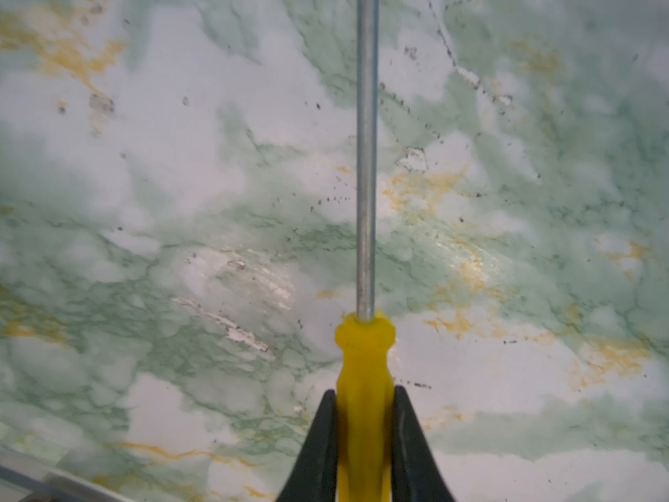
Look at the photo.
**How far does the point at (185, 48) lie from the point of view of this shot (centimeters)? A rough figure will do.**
11

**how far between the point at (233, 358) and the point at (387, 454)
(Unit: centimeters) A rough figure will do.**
8

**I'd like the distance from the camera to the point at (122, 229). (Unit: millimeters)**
120

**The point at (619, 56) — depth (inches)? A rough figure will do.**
4

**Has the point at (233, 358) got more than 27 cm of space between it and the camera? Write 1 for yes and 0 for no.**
0

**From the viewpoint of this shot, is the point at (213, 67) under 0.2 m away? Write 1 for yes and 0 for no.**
1

